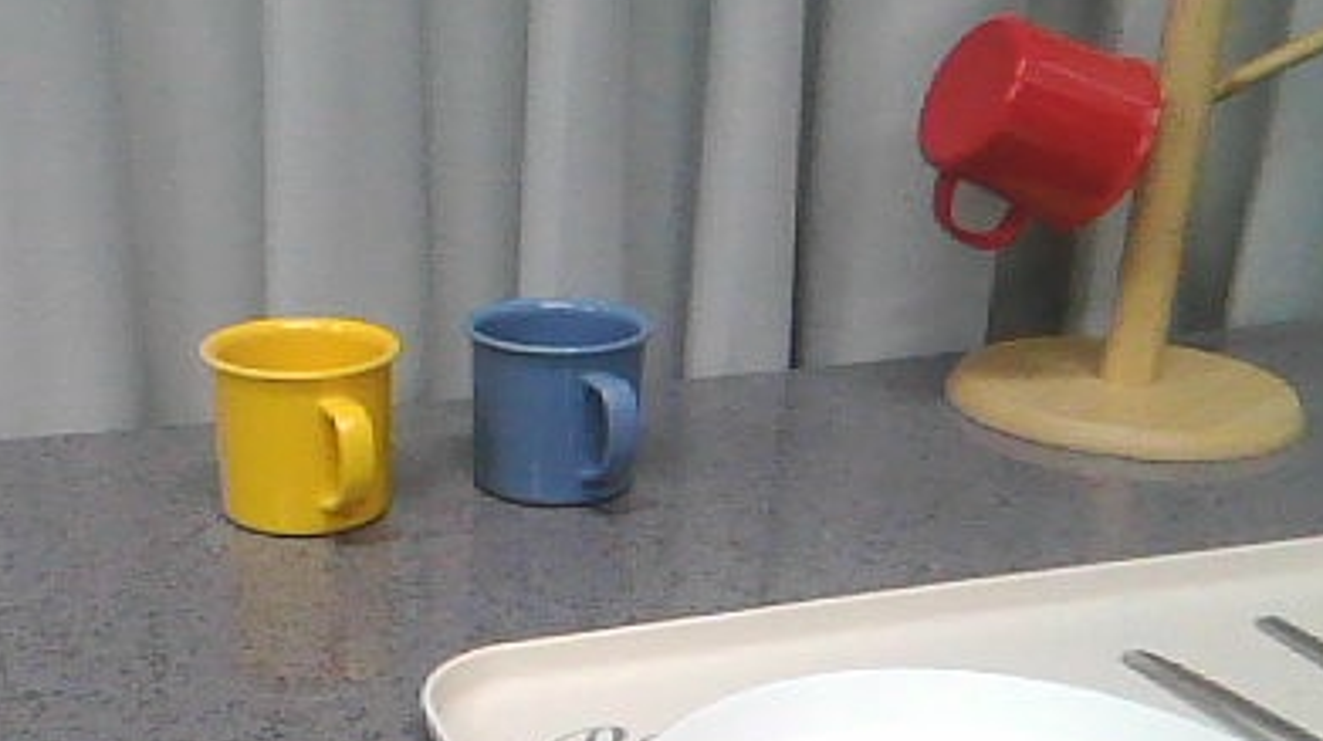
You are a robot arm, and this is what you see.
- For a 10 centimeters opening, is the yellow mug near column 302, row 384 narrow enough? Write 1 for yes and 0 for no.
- 1
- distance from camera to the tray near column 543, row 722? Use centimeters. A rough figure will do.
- Approximately 50 centimeters
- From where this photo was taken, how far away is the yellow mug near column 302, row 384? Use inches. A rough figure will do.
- Approximately 24 inches
